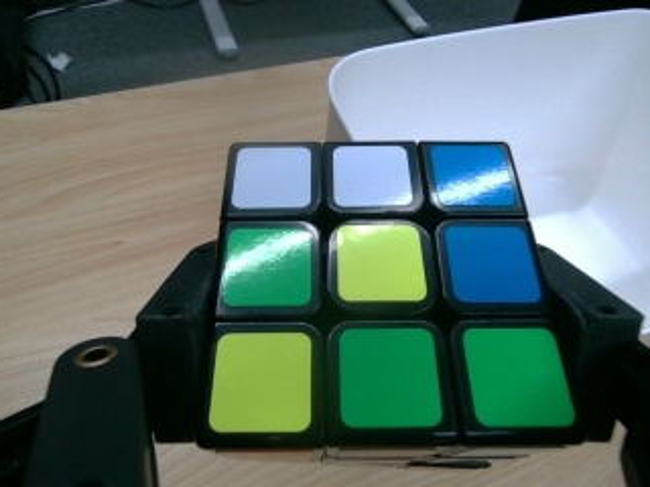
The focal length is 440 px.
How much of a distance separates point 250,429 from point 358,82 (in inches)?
8.34

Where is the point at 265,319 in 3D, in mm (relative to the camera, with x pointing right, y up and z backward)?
(-10, -13, -76)

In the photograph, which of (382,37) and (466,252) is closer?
(466,252)

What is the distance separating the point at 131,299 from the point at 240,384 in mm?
261

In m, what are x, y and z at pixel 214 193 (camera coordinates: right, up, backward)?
(-0.090, 0.041, -0.360)

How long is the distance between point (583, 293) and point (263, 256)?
0.186ft

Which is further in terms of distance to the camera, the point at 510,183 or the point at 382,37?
the point at 382,37

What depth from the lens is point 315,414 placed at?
0.068 meters

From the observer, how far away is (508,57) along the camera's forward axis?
0.277 metres

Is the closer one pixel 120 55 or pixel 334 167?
pixel 334 167

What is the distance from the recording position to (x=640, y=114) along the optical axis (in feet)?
1.055

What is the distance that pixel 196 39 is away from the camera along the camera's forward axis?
157.0 cm

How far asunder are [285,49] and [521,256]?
65.75 inches

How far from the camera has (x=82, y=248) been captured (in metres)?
0.320

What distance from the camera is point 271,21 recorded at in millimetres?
1679

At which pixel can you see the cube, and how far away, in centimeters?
[378, 289], 7.9 centimeters

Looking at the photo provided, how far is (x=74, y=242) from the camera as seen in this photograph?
0.323m

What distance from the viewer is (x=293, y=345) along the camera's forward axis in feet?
0.241
